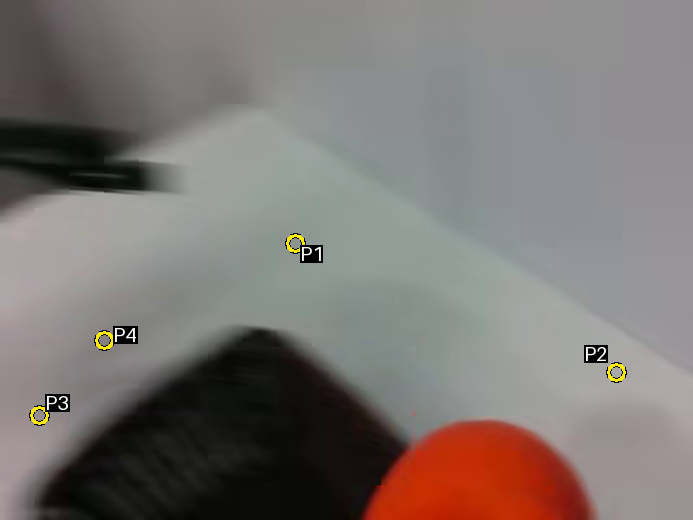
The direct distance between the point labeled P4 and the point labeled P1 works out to 18 centimetres.
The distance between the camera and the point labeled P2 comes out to 47 centimetres.
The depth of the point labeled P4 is 55 centimetres.
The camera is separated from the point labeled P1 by 60 centimetres.
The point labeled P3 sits 50 centimetres from the camera.
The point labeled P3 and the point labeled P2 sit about 43 centimetres from each other.
